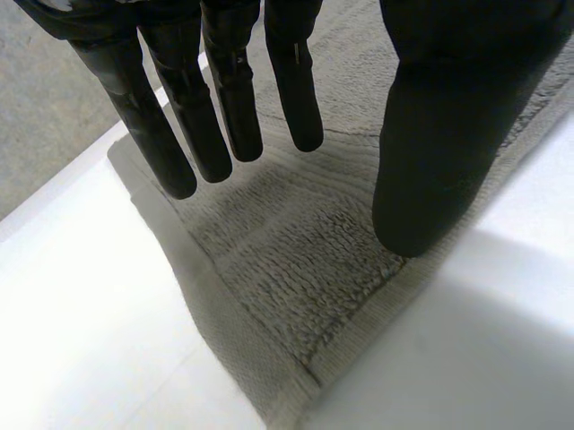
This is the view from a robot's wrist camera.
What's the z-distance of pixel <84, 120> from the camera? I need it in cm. 54.7
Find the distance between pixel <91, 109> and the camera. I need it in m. 0.548
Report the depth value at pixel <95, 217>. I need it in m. 0.281
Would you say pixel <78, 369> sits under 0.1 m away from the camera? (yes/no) No.
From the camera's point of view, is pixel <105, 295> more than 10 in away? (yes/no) No.
